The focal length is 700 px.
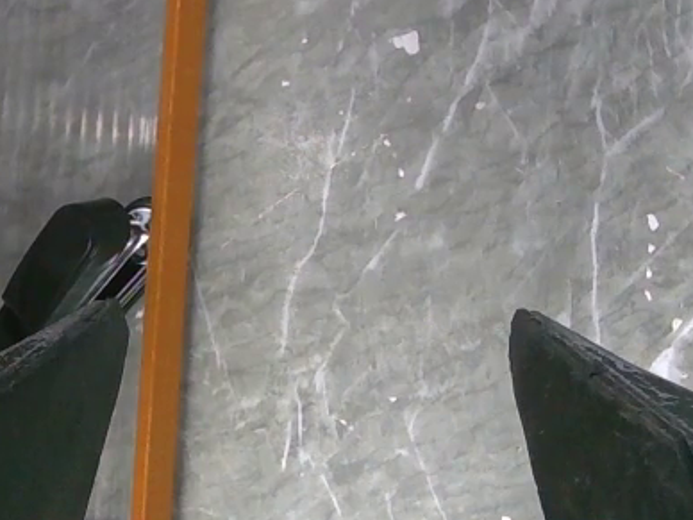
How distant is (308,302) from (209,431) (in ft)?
0.274

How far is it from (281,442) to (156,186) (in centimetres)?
13.7

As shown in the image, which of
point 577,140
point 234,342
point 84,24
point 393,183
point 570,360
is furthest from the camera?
point 84,24

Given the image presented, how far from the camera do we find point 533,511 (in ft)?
1.015

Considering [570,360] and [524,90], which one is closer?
[570,360]

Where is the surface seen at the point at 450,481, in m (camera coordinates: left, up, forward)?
(-0.047, -0.099, 0.319)

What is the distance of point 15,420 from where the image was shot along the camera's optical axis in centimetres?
10.7

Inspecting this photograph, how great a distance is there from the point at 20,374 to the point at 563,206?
250 mm

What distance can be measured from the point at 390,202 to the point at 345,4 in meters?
0.100

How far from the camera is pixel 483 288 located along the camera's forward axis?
0.316 m

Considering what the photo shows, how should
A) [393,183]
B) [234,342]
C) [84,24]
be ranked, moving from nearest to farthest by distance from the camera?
[393,183]
[234,342]
[84,24]

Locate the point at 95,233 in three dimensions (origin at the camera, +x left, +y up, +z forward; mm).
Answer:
(107, 12, 296)

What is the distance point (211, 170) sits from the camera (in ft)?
1.164

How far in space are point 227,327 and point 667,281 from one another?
202 mm

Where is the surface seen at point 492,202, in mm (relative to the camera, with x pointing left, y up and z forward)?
(-65, 26, 316)

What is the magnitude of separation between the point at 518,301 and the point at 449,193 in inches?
2.24

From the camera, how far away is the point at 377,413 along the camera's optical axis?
1.079 feet

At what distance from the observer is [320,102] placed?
339mm

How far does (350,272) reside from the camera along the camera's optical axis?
1.094ft

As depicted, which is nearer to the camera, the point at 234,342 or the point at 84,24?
the point at 234,342

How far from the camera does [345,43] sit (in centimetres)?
33.6

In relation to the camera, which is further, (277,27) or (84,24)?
(84,24)

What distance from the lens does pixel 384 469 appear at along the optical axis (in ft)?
1.074
